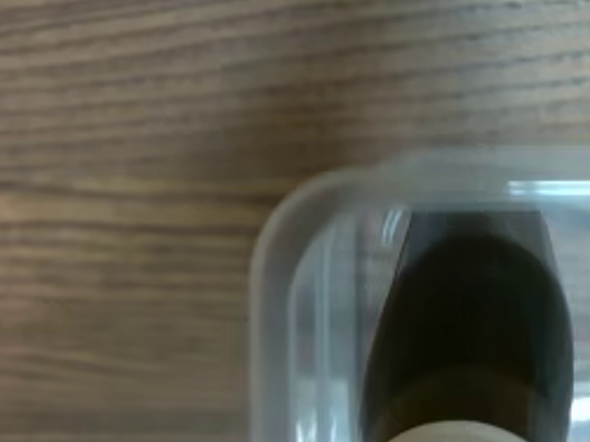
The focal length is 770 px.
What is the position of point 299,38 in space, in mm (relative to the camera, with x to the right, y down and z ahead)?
(2, -49, 215)

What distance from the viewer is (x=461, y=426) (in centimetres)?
8.6

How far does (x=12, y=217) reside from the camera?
239 millimetres

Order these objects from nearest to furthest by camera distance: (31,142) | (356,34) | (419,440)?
1. (419,440)
2. (356,34)
3. (31,142)

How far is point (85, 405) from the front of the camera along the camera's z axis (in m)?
0.250

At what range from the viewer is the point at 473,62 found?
0.684 feet

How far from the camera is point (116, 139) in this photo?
22.9 cm

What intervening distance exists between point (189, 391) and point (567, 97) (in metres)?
0.144

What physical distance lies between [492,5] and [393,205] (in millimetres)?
62

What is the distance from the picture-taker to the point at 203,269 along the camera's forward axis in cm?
23.4

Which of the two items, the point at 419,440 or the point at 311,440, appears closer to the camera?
the point at 419,440

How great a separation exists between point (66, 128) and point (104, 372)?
7.4cm

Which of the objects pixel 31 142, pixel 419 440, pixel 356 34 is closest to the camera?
pixel 419 440

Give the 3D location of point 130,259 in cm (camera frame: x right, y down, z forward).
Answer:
(-4.6, 1.2, 23.7)

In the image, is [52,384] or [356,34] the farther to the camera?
[52,384]

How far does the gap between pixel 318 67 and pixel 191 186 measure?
50 millimetres

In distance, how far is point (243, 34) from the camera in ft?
0.711

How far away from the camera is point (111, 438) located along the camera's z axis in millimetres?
252

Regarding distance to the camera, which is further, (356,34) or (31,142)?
(31,142)

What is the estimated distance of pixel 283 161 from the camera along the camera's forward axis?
0.732 ft

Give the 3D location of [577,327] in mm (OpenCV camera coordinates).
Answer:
(86, 33, 221)

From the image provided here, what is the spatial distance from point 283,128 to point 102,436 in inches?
4.47
